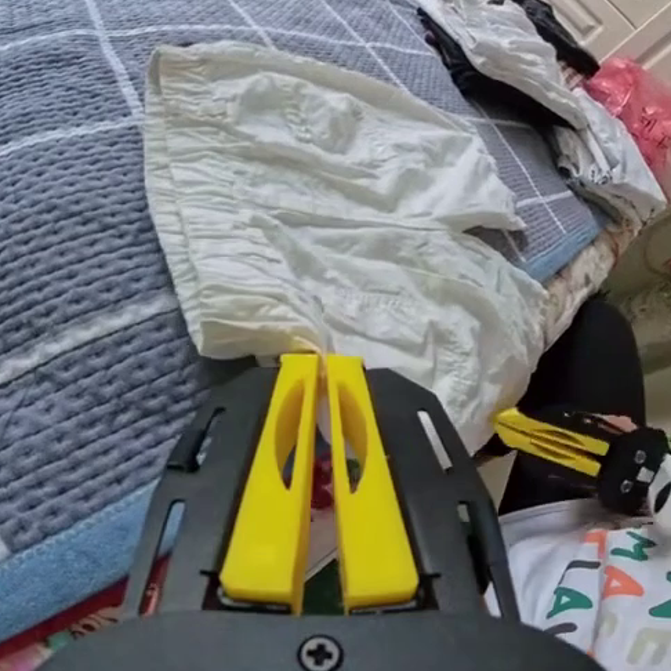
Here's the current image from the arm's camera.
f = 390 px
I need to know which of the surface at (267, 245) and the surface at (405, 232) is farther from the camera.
The surface at (405, 232).
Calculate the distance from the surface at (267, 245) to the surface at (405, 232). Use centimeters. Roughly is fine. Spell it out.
Thirteen centimetres.
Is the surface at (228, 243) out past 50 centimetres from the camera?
No.
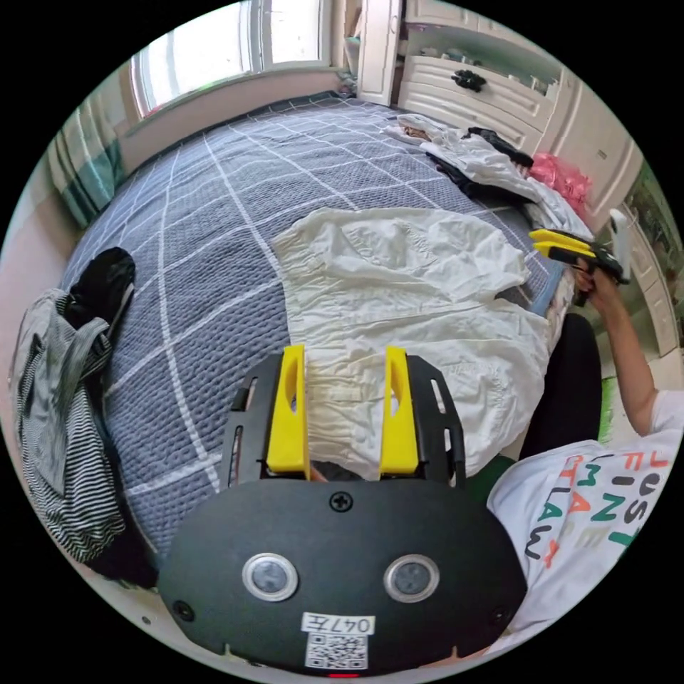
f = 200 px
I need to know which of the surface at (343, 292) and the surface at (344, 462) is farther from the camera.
The surface at (343, 292).
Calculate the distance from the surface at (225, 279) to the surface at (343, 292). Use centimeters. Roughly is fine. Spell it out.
Seventeen centimetres.
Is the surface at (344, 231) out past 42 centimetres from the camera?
No.
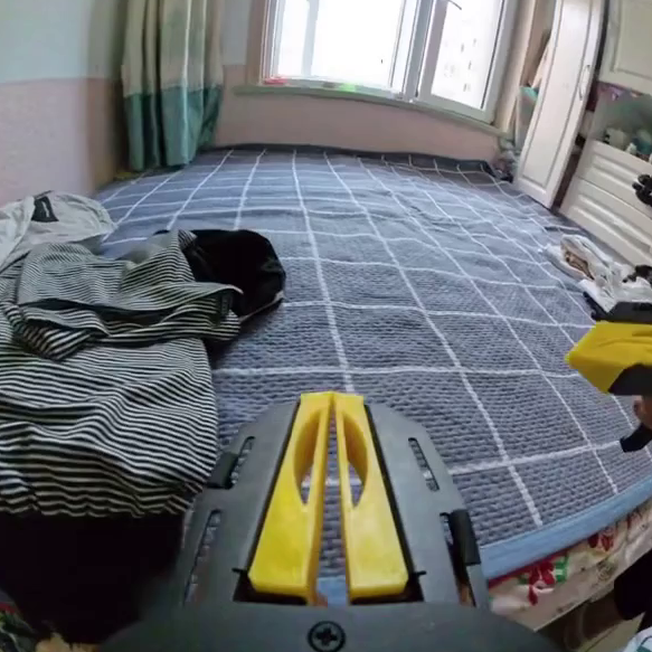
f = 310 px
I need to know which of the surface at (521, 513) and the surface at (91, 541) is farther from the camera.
The surface at (521, 513).
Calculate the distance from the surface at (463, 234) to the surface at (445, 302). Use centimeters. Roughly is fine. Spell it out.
Forty-eight centimetres.
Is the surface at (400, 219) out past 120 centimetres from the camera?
No.
